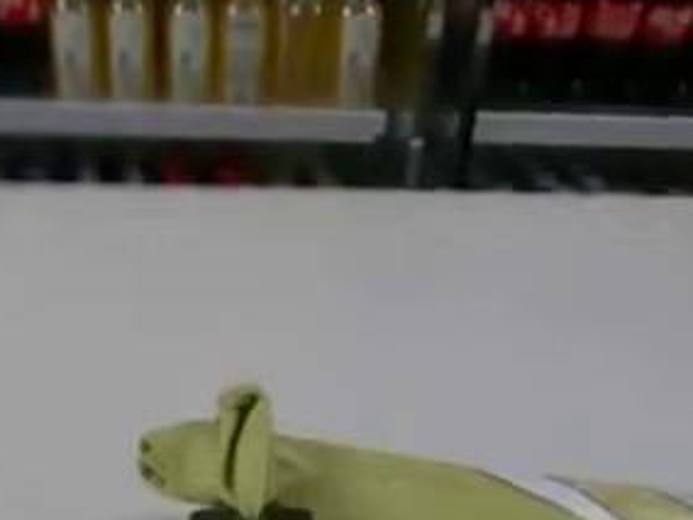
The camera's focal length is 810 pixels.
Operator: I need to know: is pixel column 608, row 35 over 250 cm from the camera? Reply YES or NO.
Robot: NO
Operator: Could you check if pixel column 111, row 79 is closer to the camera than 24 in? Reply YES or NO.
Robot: NO
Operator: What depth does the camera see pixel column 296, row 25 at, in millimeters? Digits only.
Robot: 1058
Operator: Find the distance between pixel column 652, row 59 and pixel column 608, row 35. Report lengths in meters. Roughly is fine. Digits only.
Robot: 0.07
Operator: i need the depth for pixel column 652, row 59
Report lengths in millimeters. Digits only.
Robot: 1168
